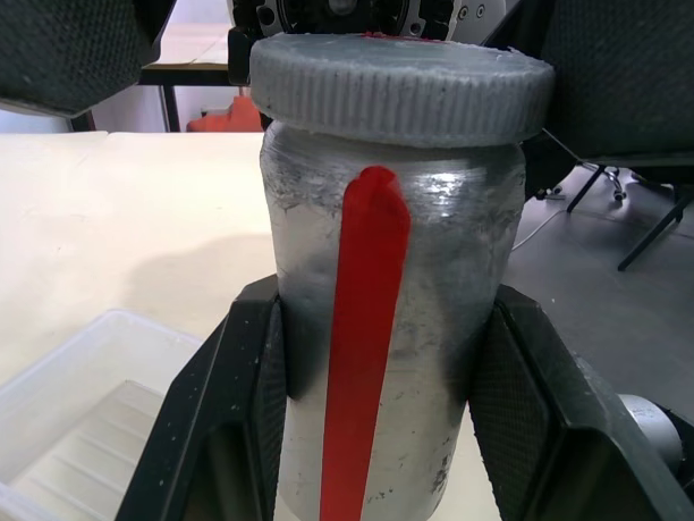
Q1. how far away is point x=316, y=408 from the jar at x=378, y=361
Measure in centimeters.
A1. 2

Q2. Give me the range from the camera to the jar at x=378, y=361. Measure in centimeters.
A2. 7

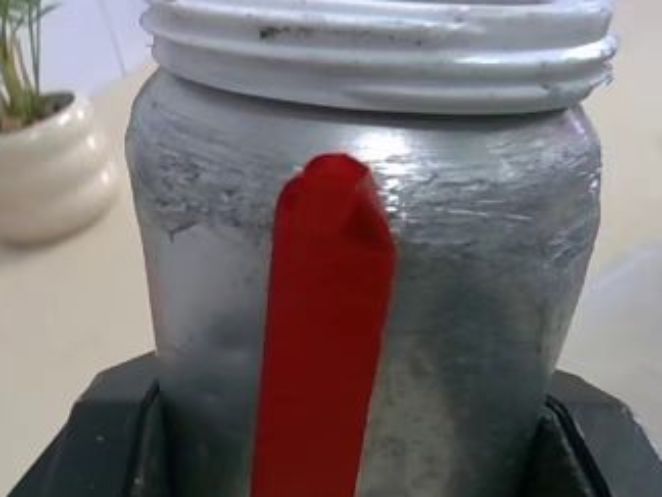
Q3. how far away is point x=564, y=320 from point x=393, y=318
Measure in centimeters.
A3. 2

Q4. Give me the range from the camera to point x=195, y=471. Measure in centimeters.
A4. 8

